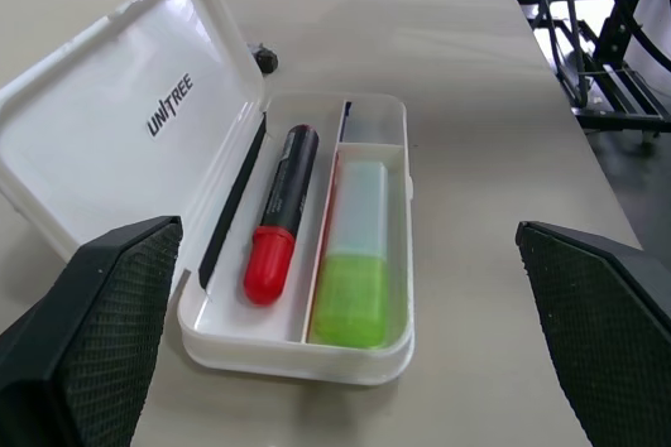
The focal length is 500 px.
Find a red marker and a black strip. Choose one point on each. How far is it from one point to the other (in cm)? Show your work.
Red marker: at (276, 234), depth ≈ 20.9 cm
Black strip: at (225, 219), depth ≈ 21.9 cm
Difference across the image ≈ 2.4 cm
Depth difference = 21.9 - 20.9 = 1.0 cm
Distance = √(difference across the image² + depth difference²) = √(2.4² + 1.0²) = 2.6 cm
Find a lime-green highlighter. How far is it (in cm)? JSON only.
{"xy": [349, 313], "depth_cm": 17.5}
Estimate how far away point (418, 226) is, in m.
0.229
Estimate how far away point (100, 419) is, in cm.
6.5
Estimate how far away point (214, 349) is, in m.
0.167
